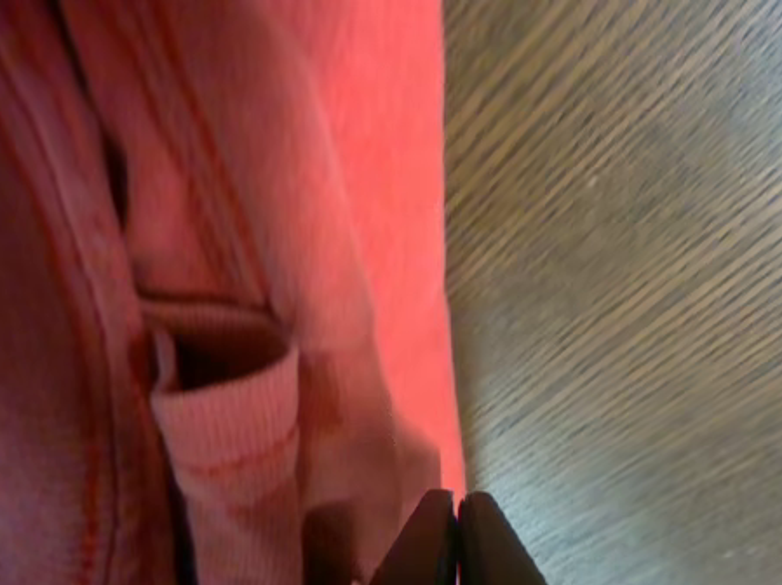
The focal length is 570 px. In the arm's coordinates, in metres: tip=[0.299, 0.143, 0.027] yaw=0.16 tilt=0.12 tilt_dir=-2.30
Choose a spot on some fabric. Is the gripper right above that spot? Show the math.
Fabric: pixel (176, 322)
Spot straight below the gripper: (464, 447)
Offset right in the image ~ -0.031 m
Offset up in the image ~ 0.044 m
Image right, in the arm's axes = (cos(yaw), sin(yaw)) = (cos(0.16), sin(0.16)) = (0.987, 0.159)
Image up, in the arm's axes = (-sin(yaw), cos(yaw)) = (-0.159, 0.987)
Move = offset right * image right + offset up * image up = -0.031 * (0.987, 0.159) + 0.044 * (-0.159, 0.987) = (-0.038, 0.038) m
Target = tip + move = (0.299, 0.143) + (-0.038, 0.038) = (0.261, 0.181) m
Distance to move = sqrt((-0.038)**2 + 0.038**2) = 0.054 m
Lined up (within 0.02 m)? 0.054 >= 0.02, so no
